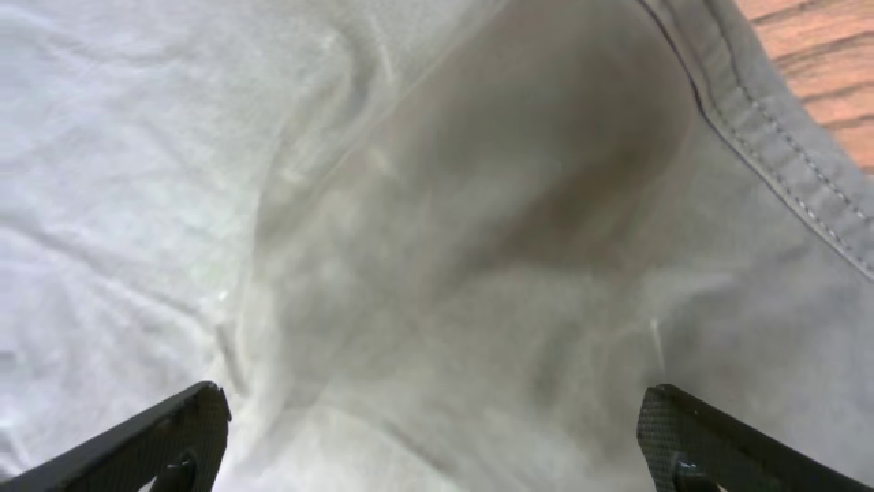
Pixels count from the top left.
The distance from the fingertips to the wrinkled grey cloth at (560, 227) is 6.3 cm.
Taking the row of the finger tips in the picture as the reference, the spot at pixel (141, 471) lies below it.
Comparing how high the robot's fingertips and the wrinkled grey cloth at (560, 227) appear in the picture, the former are lower.
